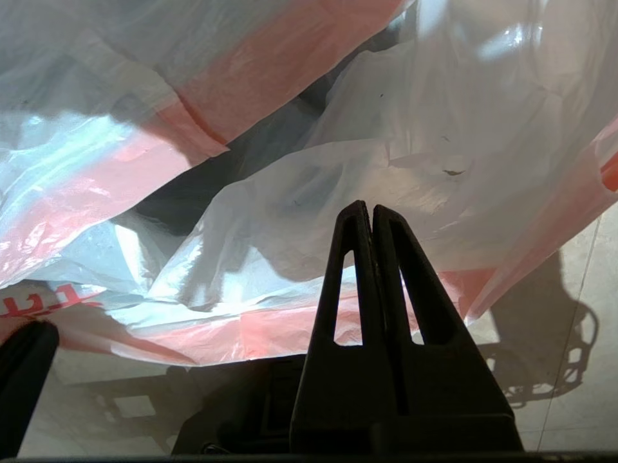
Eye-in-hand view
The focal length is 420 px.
Looking at this photo, what's the depth of the spot at pixel <176, 417>? [meters]
0.782

How far would I have to move to get from the spot at pixel <124, 424> to the spot at pixel <176, 417> in a straight line? [meters]
0.110

Which is the more faraway one, the spot at pixel <584, 392> or the spot at pixel <124, 424>?
spot at pixel <124, 424>

Which has the larger depth value, the spot at pixel <568, 373> or the spot at pixel <262, 427>?
spot at pixel <568, 373>

Estimate how far from the lens the spot at pixel <294, 372> is. [meters]
0.560

From this vantage point, how far off is the spot at pixel <575, 262>? [meters]
0.523

